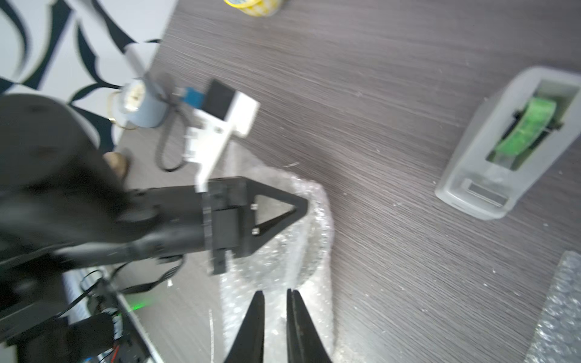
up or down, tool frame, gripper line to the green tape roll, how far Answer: Up 0.045 meters.
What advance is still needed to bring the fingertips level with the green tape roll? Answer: About 0.101 meters.
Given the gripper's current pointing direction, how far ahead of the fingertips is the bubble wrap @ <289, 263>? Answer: About 0.089 meters.
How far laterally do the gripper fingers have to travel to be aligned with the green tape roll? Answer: Right 0.192 meters.
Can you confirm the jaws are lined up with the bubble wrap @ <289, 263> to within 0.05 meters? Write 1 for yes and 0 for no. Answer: 0
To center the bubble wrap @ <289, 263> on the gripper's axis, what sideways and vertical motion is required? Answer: Right 0.005 meters / down 0.074 meters.
